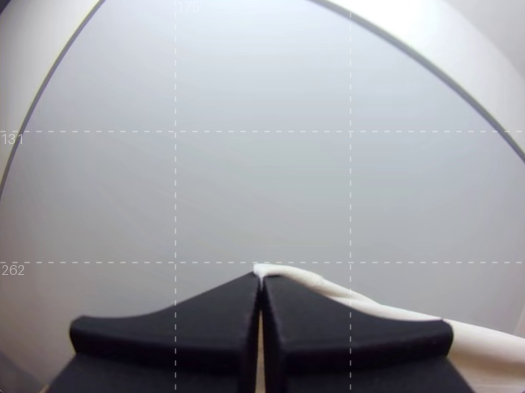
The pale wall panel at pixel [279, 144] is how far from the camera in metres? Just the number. 0.608
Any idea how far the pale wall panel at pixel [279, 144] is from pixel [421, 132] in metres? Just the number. 0.393
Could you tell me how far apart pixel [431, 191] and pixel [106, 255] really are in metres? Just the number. 0.820
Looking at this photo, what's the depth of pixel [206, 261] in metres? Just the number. 0.582
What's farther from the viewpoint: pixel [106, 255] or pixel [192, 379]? pixel [106, 255]
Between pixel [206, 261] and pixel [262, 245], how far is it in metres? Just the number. 0.126
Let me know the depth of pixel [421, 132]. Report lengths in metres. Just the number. 0.648
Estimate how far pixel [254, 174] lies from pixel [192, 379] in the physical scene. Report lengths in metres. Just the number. 0.569
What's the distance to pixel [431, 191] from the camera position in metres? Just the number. 0.644
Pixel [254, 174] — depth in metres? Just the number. 0.600
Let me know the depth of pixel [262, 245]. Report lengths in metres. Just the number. 0.595
